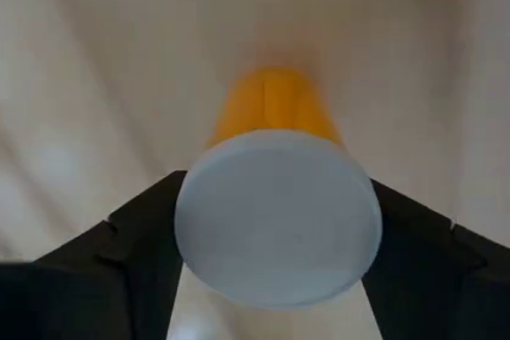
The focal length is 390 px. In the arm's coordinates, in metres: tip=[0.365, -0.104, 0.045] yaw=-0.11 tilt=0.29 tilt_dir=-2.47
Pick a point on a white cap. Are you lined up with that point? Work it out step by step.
White cap: pixel (277, 218)
Spot straight below the gripper: (274, 194)
Gap right in the picture ≈ 0.004 m
Gap up in the picture ≈ 0.018 m (measured in the arm's xy plane; from this camera angle, the point appears below the landing spot)
Picture right, in the arm's axes = (cos(yaw), sin(yaw)) = (cos(-0.11), sin(-0.11)) = (0.994, -0.110)
Picture up, in the arm's axes = (-sin(yaw), cos(yaw)) = (0.110, 0.994)
Move = gap right × picture right + gap up × picture up = 0.004 × (0.994, -0.110) + 0.018 × (0.110, 0.994) = (0.006, 0.017) m
Target = tip + move = (0.365, -0.104) + (0.006, 0.017) = (0.371, -0.087) m
Length of the move = √(0.006² + 0.017²) = 0.018 m
Lined up (within 0.02 m)? 0.018 < 0.02, so yes
